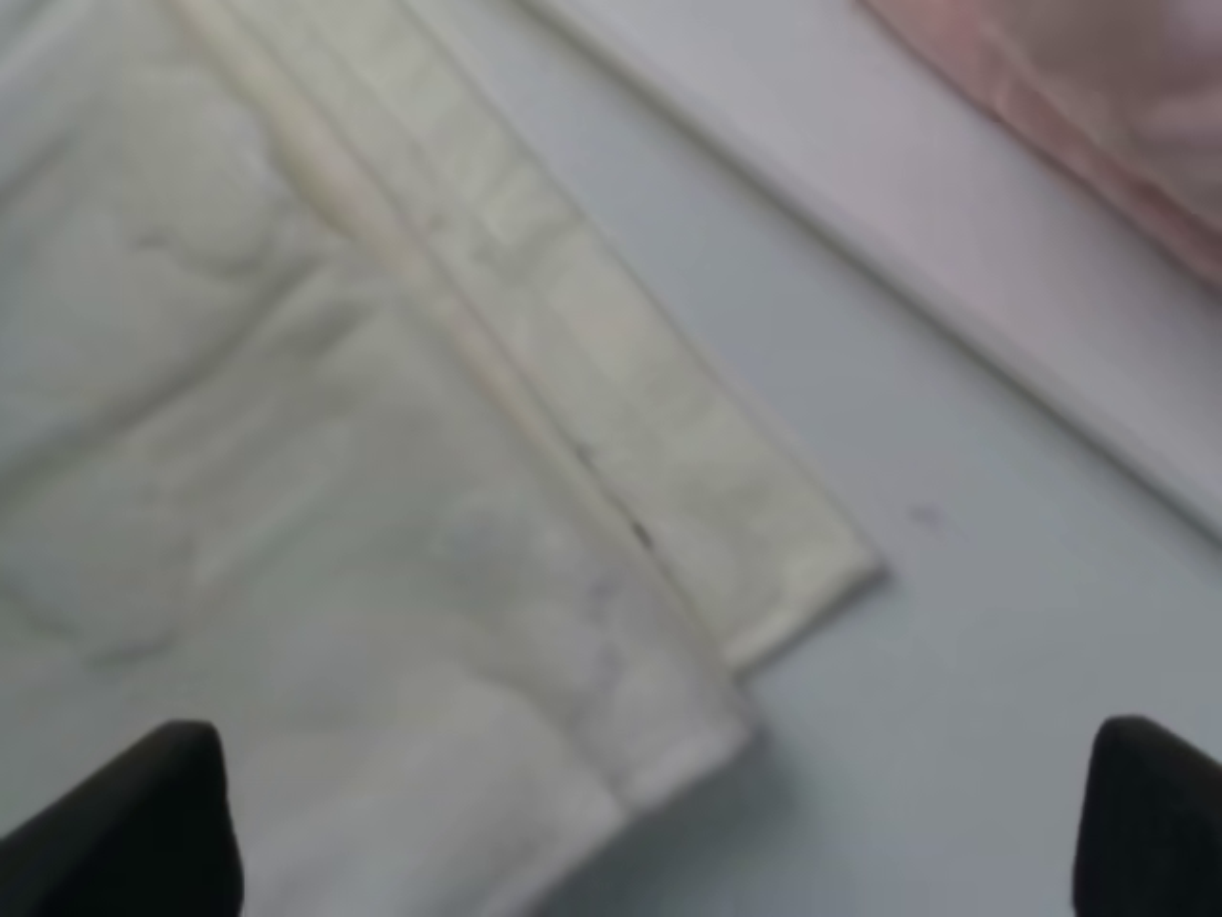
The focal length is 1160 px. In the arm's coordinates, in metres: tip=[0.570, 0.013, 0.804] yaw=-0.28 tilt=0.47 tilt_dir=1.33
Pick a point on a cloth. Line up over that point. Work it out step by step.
Cloth: at (291, 524)
Spot straight below the gripper: (626, 686)
Offset right in the image ≈ -0.055 m
Offset up in the image ≈ 0.025 m
Image right, in the arm's axes = (cos(yaw), sin(yaw)) = (cos(-0.28), sin(-0.28)) = (0.961, -0.276)
Image up, in the arm's axes = (-sin(yaw), cos(yaw)) = (0.276, 0.961)
Move = offset right · image right + offset up · image up = -0.055 · (0.961, -0.276) + 0.025 · (0.276, 0.961) = (-0.046, 0.039) m
New position = tip + move = (0.570, 0.013) + (-0.046, 0.039) = (0.524, 0.052) m
Length of the move = √((-0.046)² + 0.039²) = 0.060 m
Lined up already (within 0.02 m)? 0.060 ≥ 0.02, so no
